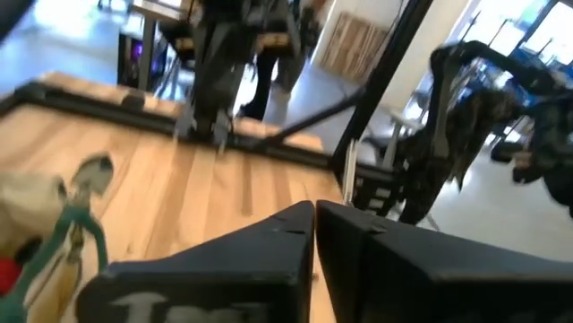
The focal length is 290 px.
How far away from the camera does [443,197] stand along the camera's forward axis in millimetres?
2859

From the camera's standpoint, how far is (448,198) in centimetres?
288.0

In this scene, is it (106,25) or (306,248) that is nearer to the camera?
(306,248)

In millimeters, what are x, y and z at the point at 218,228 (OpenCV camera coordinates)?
(-124, 113, 511)

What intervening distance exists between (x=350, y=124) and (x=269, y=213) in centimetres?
31.6

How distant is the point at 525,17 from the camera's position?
442.5 cm

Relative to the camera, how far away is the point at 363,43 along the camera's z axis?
4818 millimetres

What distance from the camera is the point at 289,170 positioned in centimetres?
74.1

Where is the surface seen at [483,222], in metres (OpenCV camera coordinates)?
(1.853, 0.548, 2.734)

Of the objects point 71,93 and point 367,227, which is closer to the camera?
point 367,227

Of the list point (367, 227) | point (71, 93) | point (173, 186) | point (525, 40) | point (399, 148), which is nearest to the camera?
point (367, 227)

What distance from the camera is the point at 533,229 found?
2.951 meters

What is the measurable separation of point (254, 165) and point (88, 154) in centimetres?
33.9

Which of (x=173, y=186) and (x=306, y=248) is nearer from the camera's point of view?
(x=306, y=248)

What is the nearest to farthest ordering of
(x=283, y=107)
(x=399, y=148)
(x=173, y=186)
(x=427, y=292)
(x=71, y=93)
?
(x=427, y=292)
(x=173, y=186)
(x=71, y=93)
(x=399, y=148)
(x=283, y=107)

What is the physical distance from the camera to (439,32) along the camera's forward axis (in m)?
4.002

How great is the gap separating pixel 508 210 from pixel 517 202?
423 millimetres

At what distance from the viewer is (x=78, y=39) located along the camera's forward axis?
2876 mm

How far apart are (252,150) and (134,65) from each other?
2093 millimetres

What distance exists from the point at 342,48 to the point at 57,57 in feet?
12.893

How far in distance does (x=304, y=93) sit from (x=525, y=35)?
3.773m

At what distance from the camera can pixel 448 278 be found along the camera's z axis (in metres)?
0.043

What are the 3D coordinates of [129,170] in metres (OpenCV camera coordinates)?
(-0.304, 0.011, 0.552)
